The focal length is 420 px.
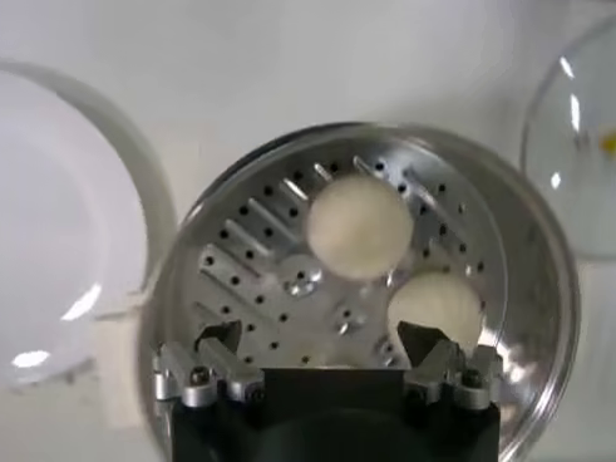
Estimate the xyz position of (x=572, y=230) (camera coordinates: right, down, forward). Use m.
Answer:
(0.329, -0.001, 0.519)

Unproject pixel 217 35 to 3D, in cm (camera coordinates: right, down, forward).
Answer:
(-9.0, -19.2, 41.0)

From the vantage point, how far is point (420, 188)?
0.32 meters

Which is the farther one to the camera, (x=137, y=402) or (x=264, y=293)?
(x=264, y=293)

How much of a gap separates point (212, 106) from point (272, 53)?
0.08 metres

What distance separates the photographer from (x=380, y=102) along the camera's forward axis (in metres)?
0.45

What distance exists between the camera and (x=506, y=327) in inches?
13.98

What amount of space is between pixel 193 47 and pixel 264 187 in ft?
0.65

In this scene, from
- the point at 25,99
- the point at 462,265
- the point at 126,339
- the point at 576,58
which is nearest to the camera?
the point at 126,339

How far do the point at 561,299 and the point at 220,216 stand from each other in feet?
0.81

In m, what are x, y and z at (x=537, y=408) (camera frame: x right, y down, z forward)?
(0.170, 0.131, 0.306)

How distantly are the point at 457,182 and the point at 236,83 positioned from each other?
0.24 meters

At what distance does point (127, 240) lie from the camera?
424 mm

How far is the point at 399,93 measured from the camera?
0.46 meters

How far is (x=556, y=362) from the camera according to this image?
303mm

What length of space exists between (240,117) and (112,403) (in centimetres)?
28.7

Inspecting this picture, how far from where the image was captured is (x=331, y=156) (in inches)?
12.06

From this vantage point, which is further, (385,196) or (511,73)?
(511,73)

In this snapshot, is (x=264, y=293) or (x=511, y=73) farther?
(x=511, y=73)

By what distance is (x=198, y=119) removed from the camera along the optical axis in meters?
0.42

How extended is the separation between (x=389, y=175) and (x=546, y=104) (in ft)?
0.94

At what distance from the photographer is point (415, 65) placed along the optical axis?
17.77 inches

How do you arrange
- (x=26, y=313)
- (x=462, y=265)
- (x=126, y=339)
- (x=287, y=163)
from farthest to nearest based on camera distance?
(x=26, y=313), (x=462, y=265), (x=287, y=163), (x=126, y=339)
